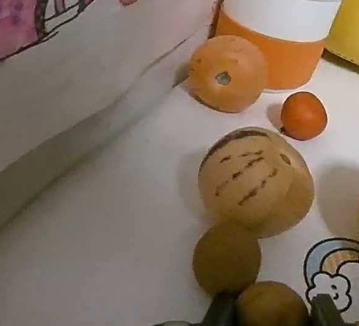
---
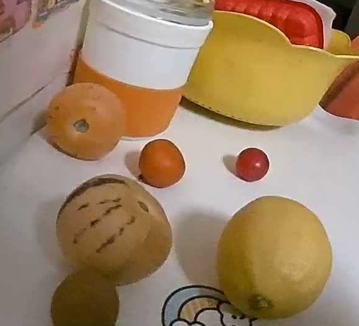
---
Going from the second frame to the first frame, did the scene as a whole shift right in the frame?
yes
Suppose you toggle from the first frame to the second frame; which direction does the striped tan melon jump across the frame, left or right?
left
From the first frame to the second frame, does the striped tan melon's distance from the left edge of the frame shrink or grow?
shrink
